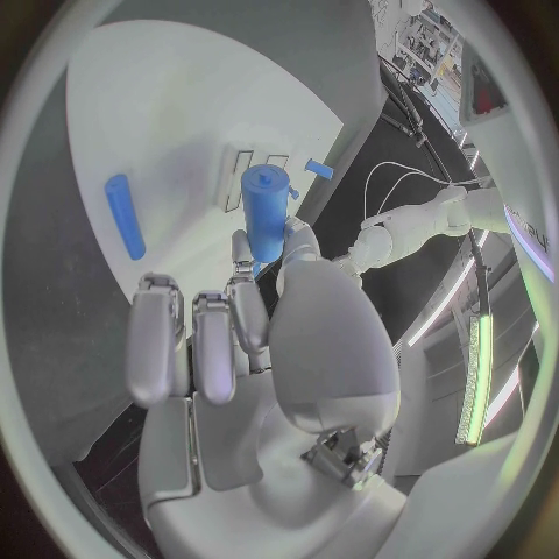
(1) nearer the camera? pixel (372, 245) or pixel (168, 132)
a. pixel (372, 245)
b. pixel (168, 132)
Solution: b
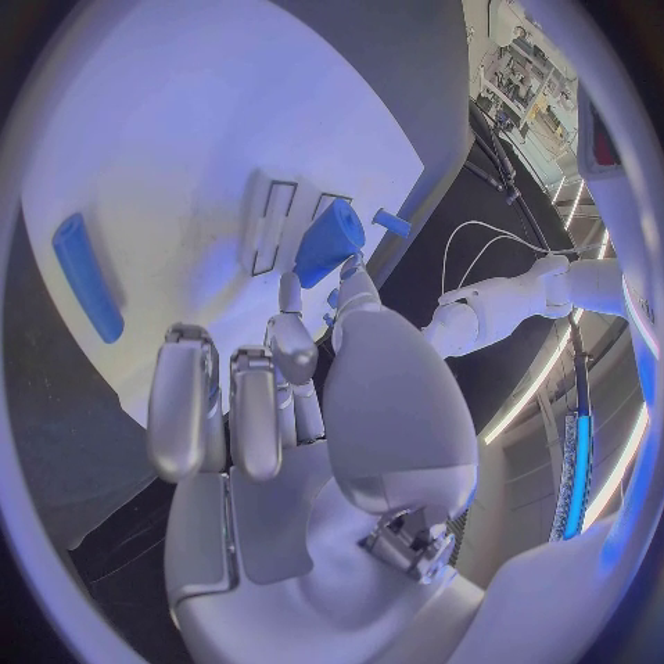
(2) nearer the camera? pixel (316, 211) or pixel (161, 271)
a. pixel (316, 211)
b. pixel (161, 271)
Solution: b
